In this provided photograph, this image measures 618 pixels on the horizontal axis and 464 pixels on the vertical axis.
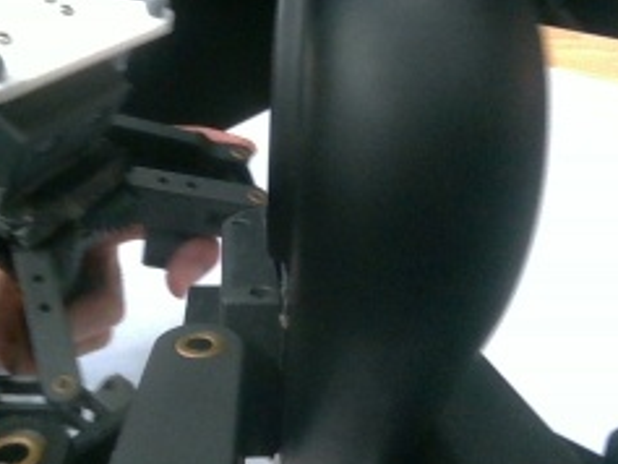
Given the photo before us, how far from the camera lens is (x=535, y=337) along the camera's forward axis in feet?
0.987

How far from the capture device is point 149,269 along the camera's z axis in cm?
40.8

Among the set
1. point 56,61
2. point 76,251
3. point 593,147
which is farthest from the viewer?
point 593,147

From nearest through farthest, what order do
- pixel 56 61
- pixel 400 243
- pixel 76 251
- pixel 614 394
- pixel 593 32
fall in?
pixel 400 243 < pixel 56 61 < pixel 76 251 < pixel 614 394 < pixel 593 32

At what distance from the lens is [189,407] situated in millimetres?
60

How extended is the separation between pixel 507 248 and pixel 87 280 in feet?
0.630

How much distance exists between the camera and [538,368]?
0.287 meters

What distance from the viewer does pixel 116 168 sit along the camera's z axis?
0.606 ft

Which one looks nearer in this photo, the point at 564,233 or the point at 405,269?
the point at 405,269

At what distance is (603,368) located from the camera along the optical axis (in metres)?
0.281

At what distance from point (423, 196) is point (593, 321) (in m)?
0.298

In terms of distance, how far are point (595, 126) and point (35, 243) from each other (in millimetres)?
392

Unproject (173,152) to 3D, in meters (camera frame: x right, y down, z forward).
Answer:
(-0.051, -0.030, 0.208)

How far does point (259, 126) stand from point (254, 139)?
0.023 metres

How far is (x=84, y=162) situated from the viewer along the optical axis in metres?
0.180

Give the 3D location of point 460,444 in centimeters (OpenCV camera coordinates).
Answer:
(1.5, 2.1, 6.0)

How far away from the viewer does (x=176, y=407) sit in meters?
0.060

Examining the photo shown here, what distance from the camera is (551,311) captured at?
12.25 inches

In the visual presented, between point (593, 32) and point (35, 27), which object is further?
point (593, 32)

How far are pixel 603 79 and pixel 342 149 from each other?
1.723ft

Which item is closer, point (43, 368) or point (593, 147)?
point (43, 368)

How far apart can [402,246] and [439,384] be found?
0.054ft

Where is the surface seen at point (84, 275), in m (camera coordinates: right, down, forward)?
(-0.085, 0.016, 0.207)
